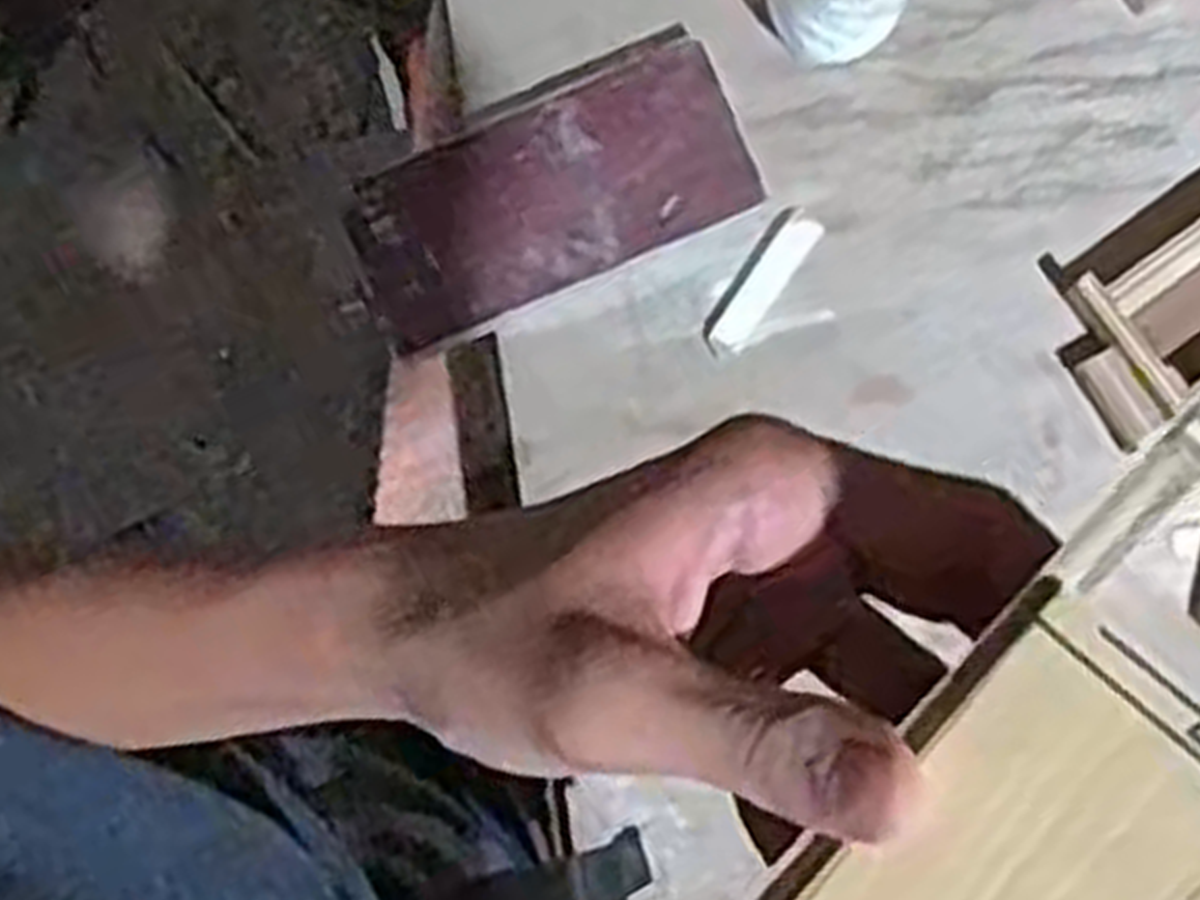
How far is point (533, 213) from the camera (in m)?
0.759
